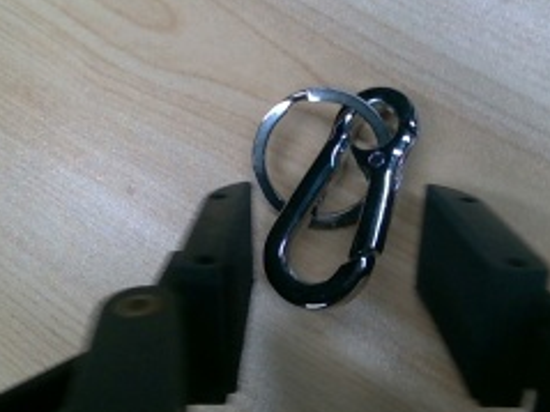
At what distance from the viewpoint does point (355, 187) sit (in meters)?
0.11

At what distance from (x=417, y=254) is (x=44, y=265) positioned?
0.298ft

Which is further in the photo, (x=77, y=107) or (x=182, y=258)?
(x=77, y=107)

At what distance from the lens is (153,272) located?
121mm

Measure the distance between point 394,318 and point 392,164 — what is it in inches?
1.39

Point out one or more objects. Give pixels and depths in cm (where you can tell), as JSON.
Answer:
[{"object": "metal carabiner", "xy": [339, 212], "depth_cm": 11.1}, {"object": "key ring", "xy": [304, 148]}]

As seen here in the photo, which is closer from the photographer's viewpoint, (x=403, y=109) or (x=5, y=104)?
(x=403, y=109)

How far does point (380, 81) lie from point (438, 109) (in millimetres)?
14

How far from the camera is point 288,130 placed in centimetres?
11.3

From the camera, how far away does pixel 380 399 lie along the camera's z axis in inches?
4.32

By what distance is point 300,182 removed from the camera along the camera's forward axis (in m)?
0.11

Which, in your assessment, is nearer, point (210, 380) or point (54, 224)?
point (210, 380)

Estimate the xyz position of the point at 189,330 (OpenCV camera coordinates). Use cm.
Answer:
(-1.2, 1.8, 7.3)

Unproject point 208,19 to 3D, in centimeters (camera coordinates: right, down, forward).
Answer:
(-1.5, -4.3, 11.7)

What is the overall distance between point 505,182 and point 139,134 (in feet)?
0.28

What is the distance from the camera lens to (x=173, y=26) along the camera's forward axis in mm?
119

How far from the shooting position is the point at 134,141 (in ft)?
0.40

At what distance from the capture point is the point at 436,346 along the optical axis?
0.11m
